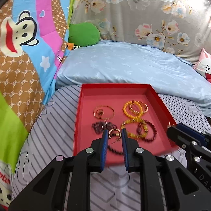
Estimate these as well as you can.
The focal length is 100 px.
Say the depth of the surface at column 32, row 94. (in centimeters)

24.3 centimeters

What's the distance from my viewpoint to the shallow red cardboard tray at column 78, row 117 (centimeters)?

22.7 centimeters

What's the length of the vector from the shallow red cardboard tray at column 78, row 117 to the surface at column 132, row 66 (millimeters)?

395 millimeters

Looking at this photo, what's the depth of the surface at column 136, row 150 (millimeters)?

74 millimeters

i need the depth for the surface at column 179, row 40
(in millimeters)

697 millimeters

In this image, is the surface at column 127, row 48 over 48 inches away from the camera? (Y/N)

N

